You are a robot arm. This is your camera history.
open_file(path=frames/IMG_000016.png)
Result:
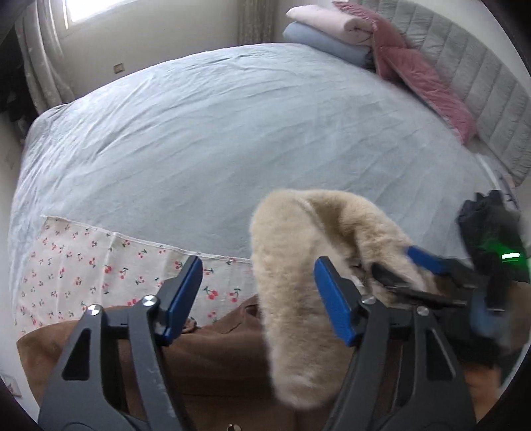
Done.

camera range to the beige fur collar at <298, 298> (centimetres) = 14.2
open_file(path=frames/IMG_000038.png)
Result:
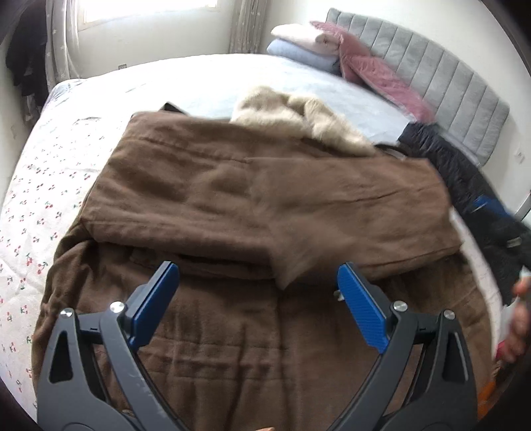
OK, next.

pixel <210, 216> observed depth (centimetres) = 17.5
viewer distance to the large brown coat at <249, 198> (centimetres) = 20.0
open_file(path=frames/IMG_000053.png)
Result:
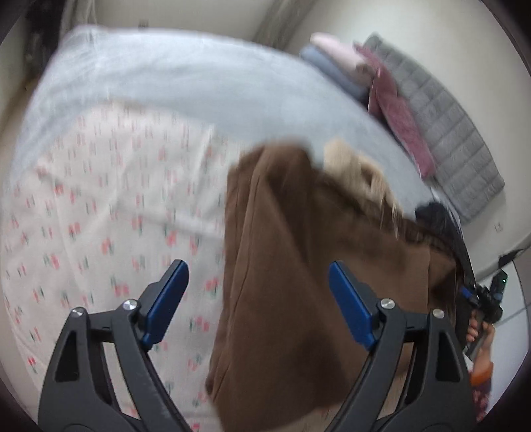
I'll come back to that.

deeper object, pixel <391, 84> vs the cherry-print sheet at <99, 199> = pixel <391, 84>
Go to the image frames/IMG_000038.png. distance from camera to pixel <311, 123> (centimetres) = 32.1
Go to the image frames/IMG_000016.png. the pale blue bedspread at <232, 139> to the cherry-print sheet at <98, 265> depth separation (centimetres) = 15.4
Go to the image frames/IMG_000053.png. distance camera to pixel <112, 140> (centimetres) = 20.5
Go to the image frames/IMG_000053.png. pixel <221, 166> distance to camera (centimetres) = 25.9
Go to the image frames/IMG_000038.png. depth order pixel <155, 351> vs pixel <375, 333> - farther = pixel <155, 351>
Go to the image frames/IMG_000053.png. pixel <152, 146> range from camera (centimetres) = 22.9
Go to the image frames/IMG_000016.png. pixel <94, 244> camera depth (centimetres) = 23.3
